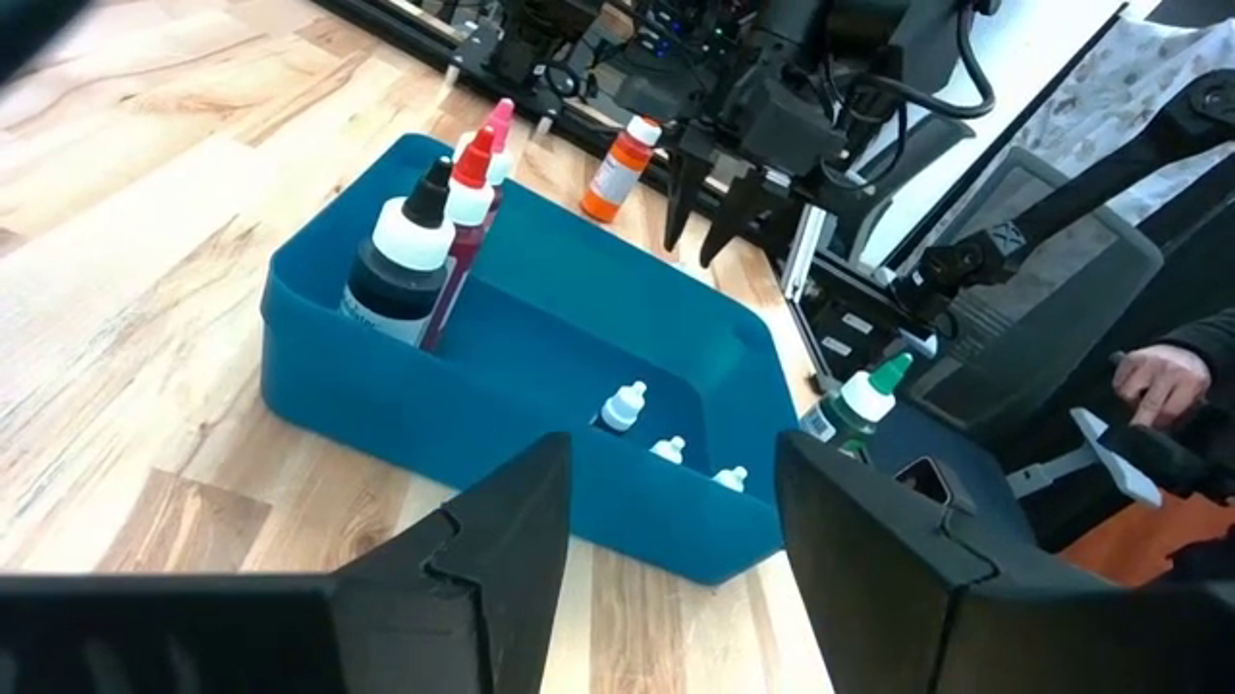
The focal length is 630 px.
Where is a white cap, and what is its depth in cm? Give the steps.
Position in the image: (413, 247)
Edges: (378, 221), (446, 253)
Apparent size = √((446 − 378)² + (253 − 221)²) = 75 px
Real size ≈ 2.6 cm
Distance = focal length × real size / apparent size = 630 × 2.6 / 75 = 21.8 cm
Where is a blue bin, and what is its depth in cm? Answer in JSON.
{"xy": [581, 319], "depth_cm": 42.4}
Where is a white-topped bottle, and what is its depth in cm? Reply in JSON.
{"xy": [624, 413], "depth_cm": 31.7}
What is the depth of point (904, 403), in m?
1.560
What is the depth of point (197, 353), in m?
0.257
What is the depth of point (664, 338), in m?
0.433
